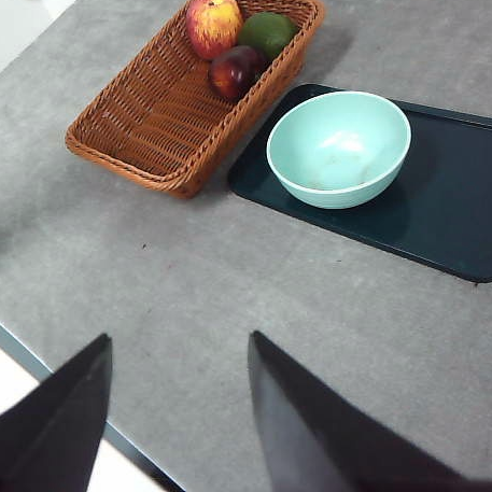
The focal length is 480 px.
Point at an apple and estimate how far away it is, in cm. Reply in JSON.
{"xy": [213, 15], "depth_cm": 56.8}
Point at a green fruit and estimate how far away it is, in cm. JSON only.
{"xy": [266, 31], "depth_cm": 54.1}
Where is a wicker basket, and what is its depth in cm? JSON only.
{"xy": [158, 128], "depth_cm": 59.6}
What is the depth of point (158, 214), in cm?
52.7
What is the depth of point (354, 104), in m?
0.454
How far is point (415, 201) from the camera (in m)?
0.430
